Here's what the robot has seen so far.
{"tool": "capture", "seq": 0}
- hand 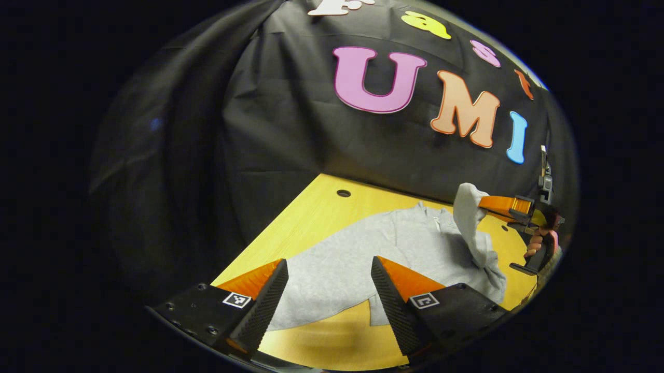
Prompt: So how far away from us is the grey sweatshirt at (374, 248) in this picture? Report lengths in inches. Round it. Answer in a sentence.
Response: Its depth is about 13 inches.

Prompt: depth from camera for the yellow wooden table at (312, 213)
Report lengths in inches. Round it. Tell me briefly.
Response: Depth: 18 inches.

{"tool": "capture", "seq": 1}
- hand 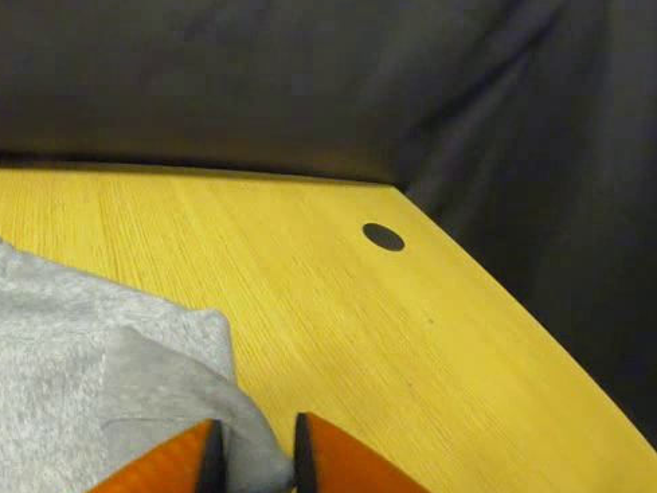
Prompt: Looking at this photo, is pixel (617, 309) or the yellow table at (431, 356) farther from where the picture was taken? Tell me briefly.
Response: Probably pixel (617, 309).

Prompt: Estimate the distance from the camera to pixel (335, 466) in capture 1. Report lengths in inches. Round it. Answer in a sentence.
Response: I'd say 4 inches.

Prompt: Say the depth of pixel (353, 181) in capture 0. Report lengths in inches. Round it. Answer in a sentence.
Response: The camera is 26 inches from pixel (353, 181) in capture 0.

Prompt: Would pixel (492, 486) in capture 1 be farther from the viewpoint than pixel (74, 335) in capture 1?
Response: Yep.

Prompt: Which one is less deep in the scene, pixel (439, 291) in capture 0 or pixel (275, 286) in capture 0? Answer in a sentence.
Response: Pixel (439, 291) in capture 0 is closer.

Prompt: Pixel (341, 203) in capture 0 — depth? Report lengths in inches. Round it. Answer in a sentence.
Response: The camera is 20 inches from pixel (341, 203) in capture 0.

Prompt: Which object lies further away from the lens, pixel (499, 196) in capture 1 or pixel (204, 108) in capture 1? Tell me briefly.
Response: Pixel (499, 196) in capture 1, by depth.

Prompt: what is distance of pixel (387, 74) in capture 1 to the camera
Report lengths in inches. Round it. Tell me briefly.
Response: 18 inches from the camera.

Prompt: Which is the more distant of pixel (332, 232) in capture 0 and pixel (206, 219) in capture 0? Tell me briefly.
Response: Pixel (206, 219) in capture 0, I'd say.

